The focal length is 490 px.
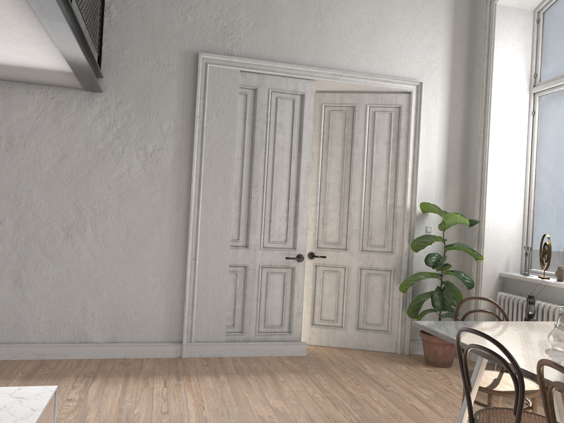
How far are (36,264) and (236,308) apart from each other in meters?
1.87

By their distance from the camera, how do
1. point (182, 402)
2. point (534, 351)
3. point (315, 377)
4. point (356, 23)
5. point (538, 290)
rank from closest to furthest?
point (534, 351) → point (182, 402) → point (315, 377) → point (538, 290) → point (356, 23)

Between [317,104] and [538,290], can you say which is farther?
[317,104]

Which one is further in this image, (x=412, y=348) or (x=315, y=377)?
(x=412, y=348)

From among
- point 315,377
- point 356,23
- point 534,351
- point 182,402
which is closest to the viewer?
point 534,351

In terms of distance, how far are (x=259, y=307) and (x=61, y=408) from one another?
2059 millimetres

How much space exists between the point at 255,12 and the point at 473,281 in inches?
134

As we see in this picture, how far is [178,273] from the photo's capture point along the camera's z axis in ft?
15.4

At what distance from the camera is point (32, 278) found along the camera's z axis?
4383 millimetres

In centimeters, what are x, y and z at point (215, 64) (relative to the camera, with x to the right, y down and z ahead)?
(-65, -147, 475)

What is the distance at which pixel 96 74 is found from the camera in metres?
4.36

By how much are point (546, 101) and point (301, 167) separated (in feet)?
8.53

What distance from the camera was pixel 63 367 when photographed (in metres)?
4.19

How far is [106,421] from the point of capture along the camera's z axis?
125 inches

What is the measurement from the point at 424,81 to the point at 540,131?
1297 mm

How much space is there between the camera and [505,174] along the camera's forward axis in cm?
511

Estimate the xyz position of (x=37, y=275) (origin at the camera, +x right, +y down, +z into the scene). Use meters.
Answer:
(-2.20, 0.53, 4.39)

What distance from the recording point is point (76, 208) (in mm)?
4466

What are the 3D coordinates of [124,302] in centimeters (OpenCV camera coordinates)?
(-147, 81, 457)

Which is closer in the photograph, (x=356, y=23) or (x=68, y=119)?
(x=68, y=119)

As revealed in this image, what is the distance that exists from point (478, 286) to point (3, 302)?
4573 mm

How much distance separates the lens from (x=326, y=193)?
5406 millimetres

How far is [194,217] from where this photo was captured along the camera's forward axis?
15.5 feet
